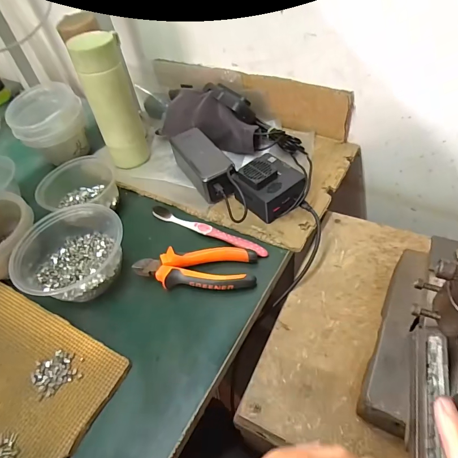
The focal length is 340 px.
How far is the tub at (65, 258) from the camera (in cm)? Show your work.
Opposite edges: (9, 258), (122, 258)
True span across the line of sight ≈ 14.9 cm
Span in pixels = 122 - 9 = 113 px
Depth = focal length × true span / span in pixels = 340 × 14.9 / 113 = 44.8 cm
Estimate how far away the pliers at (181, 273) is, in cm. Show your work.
Opposite edges: (135, 262), (251, 263)
True span across the line of sight ≈ 14.7 cm
Span in pixels = √((251 - 135)² + (263 - 262)²) = 116 px
Depth = focal length × true span / span in pixels = 340 × 14.7 / 116 = 43.1 cm
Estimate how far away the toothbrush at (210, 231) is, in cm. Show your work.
Opposite edges: (152, 209), (268, 255)
True span across the line of sight ≈ 17.3 cm
Span in pixels = √((268 - 152)² + (255 - 209)²) = 125 px
Depth = focal length × true span / span in pixels = 340 × 17.3 / 125 = 47.1 cm
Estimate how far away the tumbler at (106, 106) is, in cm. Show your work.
Opposite edges: (88, 32), (138, 166)
True span across the line of sight ≈ 22.1 cm
Span in pixels = √((138 - 88)² + (166 - 32)²) = 143 px
Depth = focal length × true span / span in pixels = 340 × 22.1 / 143 = 52.5 cm
